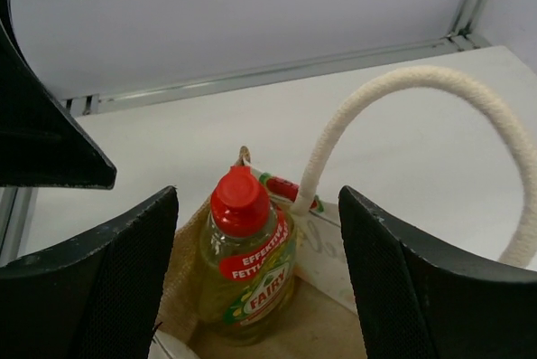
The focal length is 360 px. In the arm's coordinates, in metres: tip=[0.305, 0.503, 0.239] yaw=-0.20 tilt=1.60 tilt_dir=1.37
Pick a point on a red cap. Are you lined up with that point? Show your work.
Red cap: pixel (240, 202)
Going straight down, the gripper lands at: (257, 240)
Error right in the picture ≈ -0.008 m
Error up in the picture ≈ 0.005 m
Picture right, in the arm's axes = (cos(yaw), sin(yaw)) = (cos(-0.20), sin(-0.20)) = (0.980, -0.199)
Picture up, in the arm's axes = (-sin(yaw), cos(yaw)) = (0.199, 0.980)
Move = error right · picture right + error up · picture up = -0.008 · (0.980, -0.199) + 0.005 · (0.199, 0.980) = (-0.007, 0.006) m
Target = tip + move = (0.305, 0.503) + (-0.007, 0.006) = (0.298, 0.509) m
Distance to move = √((-0.007)² + 0.006²) = 0.009 m
Lined up (within 0.02 m)? 0.009 < 0.02, so yes
